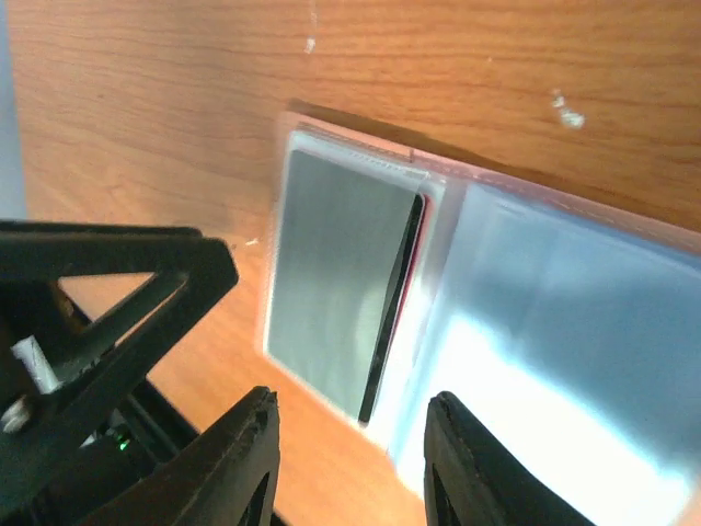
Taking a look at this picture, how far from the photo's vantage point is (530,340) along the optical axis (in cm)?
11.2

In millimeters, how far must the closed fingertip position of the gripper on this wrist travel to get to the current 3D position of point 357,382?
59

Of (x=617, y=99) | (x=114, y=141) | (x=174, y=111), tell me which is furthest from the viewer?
(x=114, y=141)

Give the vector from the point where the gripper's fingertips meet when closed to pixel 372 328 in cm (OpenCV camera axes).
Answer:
(0.6, -1.0, 4.7)

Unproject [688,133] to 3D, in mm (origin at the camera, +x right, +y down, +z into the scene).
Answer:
(70, -26, 87)

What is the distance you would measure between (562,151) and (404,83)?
1.97 inches

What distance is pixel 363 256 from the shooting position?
140 mm

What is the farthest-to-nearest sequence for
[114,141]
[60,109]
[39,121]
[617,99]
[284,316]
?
1. [39,121]
2. [60,109]
3. [114,141]
4. [284,316]
5. [617,99]

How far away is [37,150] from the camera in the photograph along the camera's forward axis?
358 mm

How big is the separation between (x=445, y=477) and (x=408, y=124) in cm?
9.5

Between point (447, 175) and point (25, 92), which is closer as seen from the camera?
point (447, 175)

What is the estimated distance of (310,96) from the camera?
15.2cm

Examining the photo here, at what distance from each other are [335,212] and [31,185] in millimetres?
379

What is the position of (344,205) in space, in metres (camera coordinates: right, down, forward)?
(-0.002, -0.018, 0.142)

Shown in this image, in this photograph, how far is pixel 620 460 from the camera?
104mm

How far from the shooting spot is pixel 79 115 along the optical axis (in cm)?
28.9

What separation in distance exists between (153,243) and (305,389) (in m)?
0.094

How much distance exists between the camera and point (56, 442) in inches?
4.06

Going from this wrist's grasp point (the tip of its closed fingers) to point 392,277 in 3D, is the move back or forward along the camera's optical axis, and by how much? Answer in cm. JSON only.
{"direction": "forward", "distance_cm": 3.8}

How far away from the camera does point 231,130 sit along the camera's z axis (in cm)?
18.5

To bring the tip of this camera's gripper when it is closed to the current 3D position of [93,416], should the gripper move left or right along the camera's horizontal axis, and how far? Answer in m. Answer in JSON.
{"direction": "left", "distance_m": 0.067}

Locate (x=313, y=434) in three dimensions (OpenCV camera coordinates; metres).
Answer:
(-0.016, 0.075, 0.184)

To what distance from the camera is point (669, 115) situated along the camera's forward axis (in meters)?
0.089

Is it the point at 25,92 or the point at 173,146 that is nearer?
the point at 173,146

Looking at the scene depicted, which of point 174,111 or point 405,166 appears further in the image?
point 174,111

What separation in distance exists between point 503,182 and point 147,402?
0.289 m

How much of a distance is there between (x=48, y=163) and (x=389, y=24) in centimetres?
33.8
